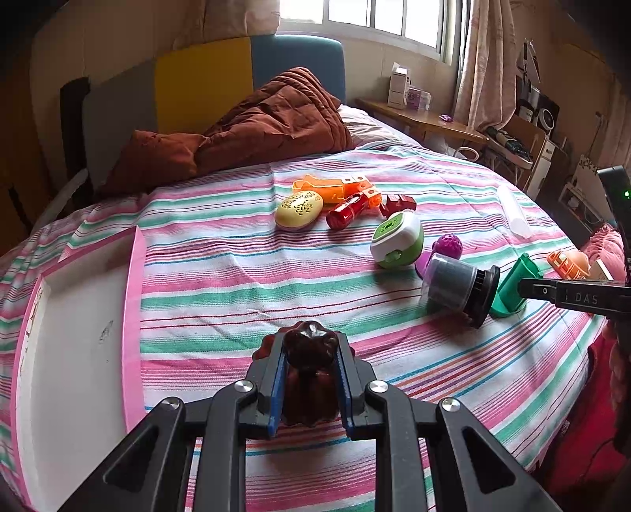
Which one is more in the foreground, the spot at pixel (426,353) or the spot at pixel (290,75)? the spot at pixel (426,353)
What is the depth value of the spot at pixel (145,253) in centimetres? approx. 22.6 centimeters
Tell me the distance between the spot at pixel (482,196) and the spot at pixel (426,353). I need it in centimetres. approx. 38.8 centimeters
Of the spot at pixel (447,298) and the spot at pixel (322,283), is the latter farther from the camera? yes
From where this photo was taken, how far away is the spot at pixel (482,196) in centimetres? approx. 37.2 centimeters
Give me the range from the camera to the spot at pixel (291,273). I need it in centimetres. approx. 22.0 centimeters
